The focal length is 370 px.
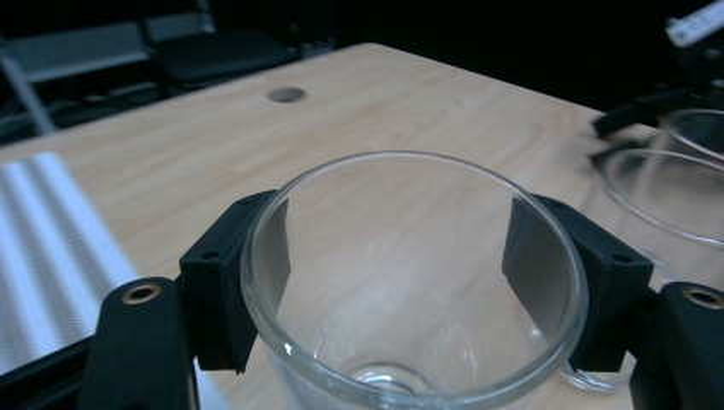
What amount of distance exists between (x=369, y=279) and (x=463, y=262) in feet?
0.107

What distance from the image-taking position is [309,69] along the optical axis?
0.535 meters

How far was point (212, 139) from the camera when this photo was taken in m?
0.379

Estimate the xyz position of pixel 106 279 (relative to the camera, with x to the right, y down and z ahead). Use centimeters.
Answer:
(-16.5, 4.8, 23.8)

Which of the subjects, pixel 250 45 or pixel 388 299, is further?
pixel 250 45

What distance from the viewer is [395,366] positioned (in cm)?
14.6

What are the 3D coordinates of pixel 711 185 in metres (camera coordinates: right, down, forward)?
(0.150, -0.009, 0.158)

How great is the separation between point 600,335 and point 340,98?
42.3cm

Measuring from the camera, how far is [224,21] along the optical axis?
1.558 m

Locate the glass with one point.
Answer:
(410, 282)

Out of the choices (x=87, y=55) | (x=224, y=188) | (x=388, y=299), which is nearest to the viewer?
(x=388, y=299)

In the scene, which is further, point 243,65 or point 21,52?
point 21,52

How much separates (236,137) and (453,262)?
1.063 feet

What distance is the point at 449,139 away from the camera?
0.385m

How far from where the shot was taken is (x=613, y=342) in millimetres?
73

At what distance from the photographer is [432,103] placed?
17.76 inches

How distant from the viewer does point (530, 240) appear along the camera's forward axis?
8.6cm

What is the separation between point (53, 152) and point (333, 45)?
3.865ft
